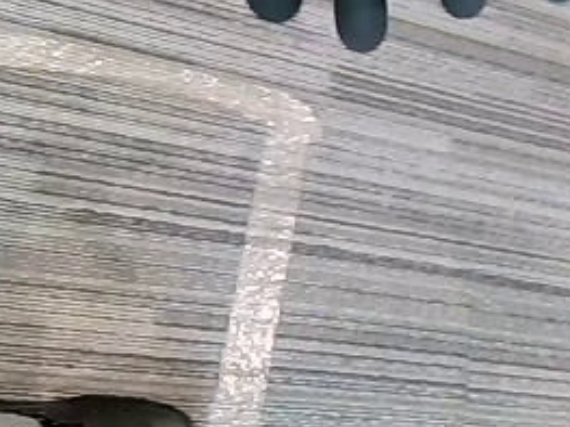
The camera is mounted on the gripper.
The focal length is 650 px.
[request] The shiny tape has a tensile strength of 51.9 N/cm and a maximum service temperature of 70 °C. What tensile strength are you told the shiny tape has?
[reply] 51.9 N/cm
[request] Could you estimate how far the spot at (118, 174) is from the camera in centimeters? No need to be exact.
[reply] 59 cm from the camera.
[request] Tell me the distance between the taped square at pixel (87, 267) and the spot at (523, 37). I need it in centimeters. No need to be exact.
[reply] I get 48 cm.
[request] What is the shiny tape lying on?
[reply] The floor
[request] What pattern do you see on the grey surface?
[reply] Thin stripes
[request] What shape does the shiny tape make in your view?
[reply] A corner, like an L
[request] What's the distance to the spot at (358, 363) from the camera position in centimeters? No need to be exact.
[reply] Roughly 61 cm.
